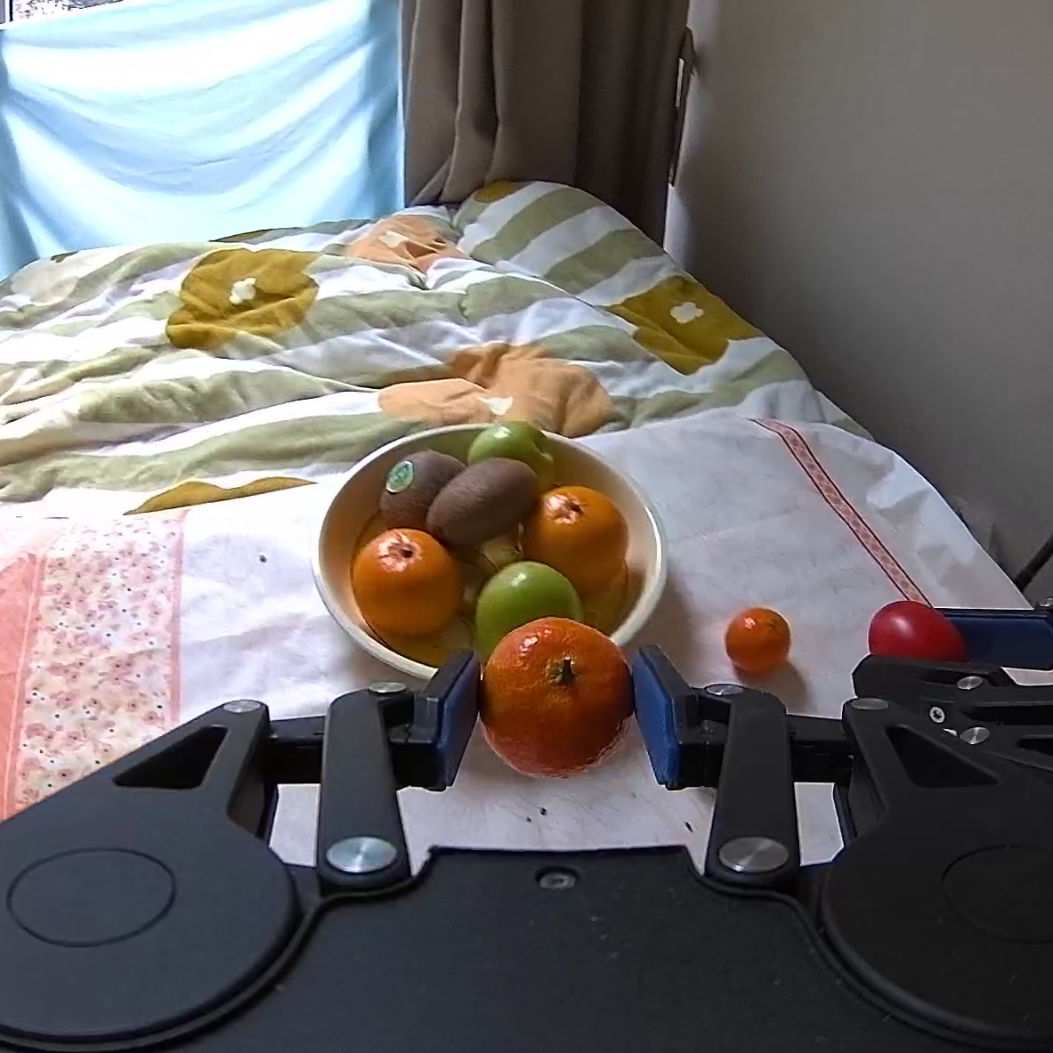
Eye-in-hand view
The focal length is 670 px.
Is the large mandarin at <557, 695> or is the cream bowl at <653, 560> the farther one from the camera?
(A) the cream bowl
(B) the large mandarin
(A)

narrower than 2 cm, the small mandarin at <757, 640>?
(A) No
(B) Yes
(A)

